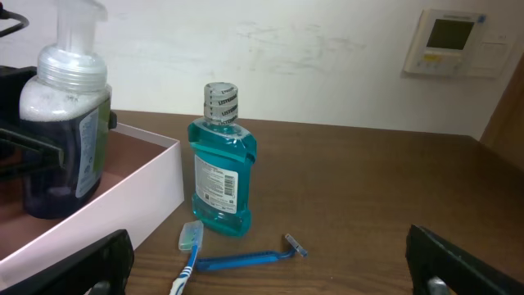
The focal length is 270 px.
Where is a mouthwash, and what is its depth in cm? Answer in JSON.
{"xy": [223, 142], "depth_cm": 25.4}
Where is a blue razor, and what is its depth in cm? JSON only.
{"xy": [206, 265], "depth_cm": 26.9}
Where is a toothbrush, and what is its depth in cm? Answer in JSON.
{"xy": [191, 234], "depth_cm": 30.1}
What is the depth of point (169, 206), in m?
0.331
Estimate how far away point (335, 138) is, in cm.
58.4
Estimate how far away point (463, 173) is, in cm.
50.3
